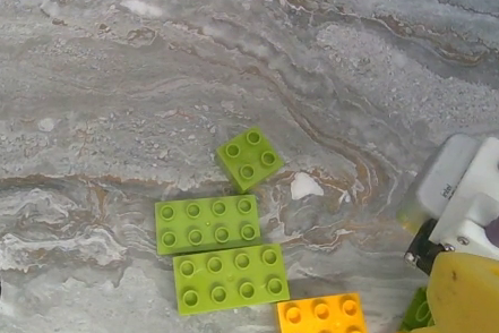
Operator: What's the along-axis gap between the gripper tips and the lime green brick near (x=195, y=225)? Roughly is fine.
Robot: About 0.15m
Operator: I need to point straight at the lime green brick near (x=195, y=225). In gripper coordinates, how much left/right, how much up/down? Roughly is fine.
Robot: 0.01m left, 0.11m down
